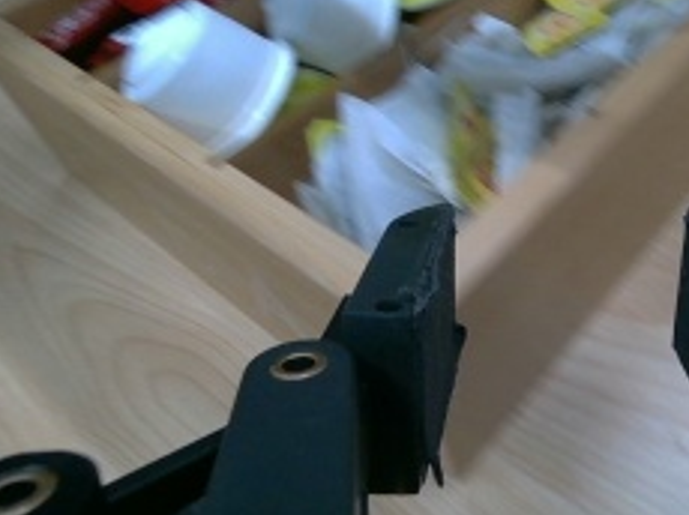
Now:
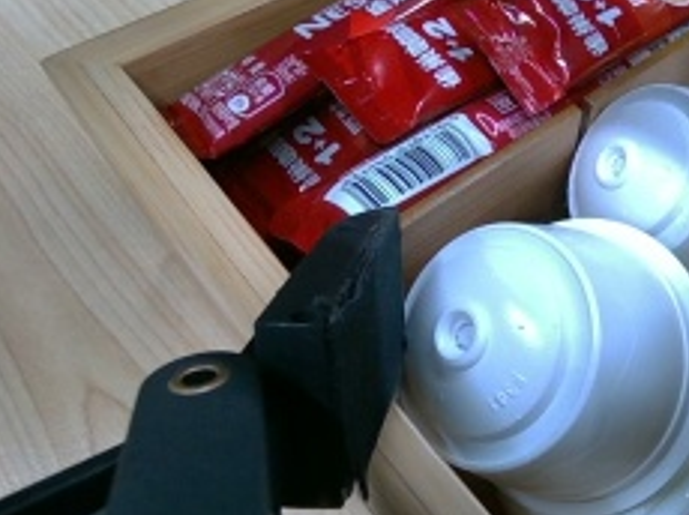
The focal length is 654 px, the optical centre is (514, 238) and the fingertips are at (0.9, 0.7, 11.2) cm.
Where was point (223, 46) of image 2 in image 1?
[61, 1]
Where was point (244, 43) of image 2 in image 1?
out of view
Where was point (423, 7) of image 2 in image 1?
out of view
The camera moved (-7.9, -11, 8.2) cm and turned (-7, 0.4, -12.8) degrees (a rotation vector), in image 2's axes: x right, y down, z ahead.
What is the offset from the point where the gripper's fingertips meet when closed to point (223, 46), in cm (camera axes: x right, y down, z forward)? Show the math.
In image 1: (61, 1)
Lens distortion: small
Corrected for the turn = (61, 1) rotated by (7, -0.4, 12.8) degrees = (102, -199)
Shift in y = -199 - 46 = -245 px
Pixels from centre = -199 - 238 = -437 px
Depth = (focal length * move down - pixels from centre * move ahead) / shift = (654 * (-11) - (-437) * 8.2) / (-245) = (-7194 - (-3583.4)) / (-245) = -3610.6 / (-245) = 14.7 cm
Right of the camera = (x - centre x) * depth / focal length = (223 - 514) * 14.7 / 654 = -6.5 cm
Down from the camera = (y - centre y) * depth / focal length = (46 - 238) * 14.7 / 654 = -4.3 cm
From the fingertips = (right, down, depth) - fingertips = (-6.5, -4.3, 14.7) - (0.9, 0.7, 11.2) = (-7.4, -5.0, 3.5) cm
Would closing now pinch that exact spot? no
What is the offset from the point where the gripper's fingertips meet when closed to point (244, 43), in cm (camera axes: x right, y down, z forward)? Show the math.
In image 1: out of view, so can't triangulate
Estimated depth: about 14.7 cm
Right of the camera = (x - centre x) * depth / focal length = (244 - 514) * 14.7 / 654 = -6.1 cm
Down from the camera = (y - centre y) * depth / focal length = (43 - 238) * 14.7 / 654 = -4.4 cm
From the fingertips = (right, down, depth) - fingertips = (-6.1, -4.4, 14.7) - (0.9, 0.7, 11.2) = (-7.0, -5.1, 3.5) cm
Would closing now pinch that exact spot? no
